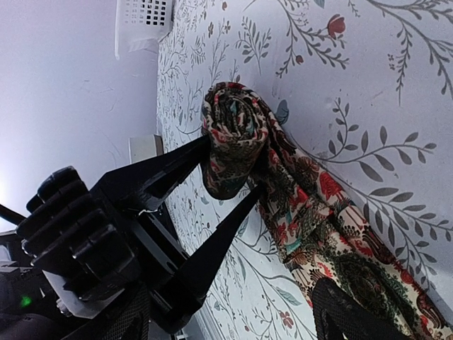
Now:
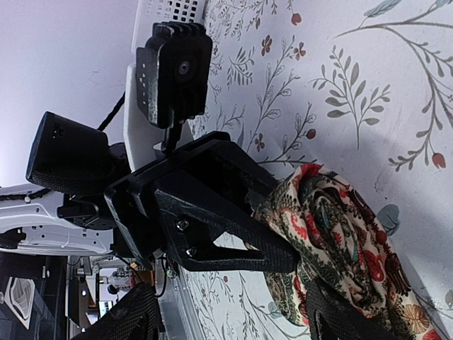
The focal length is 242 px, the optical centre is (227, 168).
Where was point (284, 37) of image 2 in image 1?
[219, 20]
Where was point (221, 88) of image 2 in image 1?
[188, 72]
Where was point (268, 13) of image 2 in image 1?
[210, 6]
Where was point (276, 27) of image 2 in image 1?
[214, 15]
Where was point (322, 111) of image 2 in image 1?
[241, 61]
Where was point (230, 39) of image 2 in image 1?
[190, 32]
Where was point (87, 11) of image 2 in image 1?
[73, 28]
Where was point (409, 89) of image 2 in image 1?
[279, 26]
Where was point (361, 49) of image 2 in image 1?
[255, 13]
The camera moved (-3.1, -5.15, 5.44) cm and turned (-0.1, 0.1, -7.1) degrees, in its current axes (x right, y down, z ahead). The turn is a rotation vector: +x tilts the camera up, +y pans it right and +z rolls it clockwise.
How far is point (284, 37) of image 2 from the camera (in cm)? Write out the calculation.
Same point in image 1: (219, 20)
Lens distortion: too large to triangulate
Depth ≈ 15.2 cm
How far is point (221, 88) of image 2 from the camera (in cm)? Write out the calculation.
Same point in image 1: (188, 72)
Lens distortion: too large to triangulate
Depth ≈ 26.2 cm
